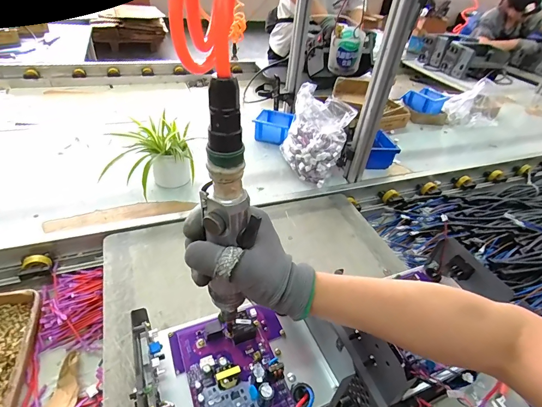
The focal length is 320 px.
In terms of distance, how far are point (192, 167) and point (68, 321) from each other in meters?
0.412

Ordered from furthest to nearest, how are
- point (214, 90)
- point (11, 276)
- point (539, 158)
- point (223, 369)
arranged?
point (539, 158) > point (11, 276) > point (223, 369) > point (214, 90)

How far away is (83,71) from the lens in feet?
4.645

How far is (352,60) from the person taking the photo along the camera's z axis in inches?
24.28

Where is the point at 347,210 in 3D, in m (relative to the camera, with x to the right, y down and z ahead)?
(0.193, 0.017, 0.815)

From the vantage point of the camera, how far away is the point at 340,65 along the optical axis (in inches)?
24.42

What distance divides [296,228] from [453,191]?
576 mm

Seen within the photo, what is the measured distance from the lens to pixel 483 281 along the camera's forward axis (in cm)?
44.5

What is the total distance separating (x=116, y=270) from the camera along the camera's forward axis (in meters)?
0.622

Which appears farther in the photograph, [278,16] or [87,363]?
[278,16]

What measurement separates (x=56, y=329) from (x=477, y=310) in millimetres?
656

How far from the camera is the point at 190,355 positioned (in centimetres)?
37.4

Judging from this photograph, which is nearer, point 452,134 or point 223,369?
point 223,369

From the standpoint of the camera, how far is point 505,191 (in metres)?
1.030

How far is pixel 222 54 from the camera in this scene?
0.197 meters

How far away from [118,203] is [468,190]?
103.3 centimetres

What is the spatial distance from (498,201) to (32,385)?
1.217 m

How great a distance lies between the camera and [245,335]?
1.269 feet

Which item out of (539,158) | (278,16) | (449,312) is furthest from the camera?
(278,16)

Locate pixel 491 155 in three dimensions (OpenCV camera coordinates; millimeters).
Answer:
(869, -190, 1268)

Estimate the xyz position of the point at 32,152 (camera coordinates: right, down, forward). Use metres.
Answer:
(-0.654, -0.140, 0.885)

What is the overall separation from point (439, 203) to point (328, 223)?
380 mm

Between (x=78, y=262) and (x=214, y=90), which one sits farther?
(x=78, y=262)
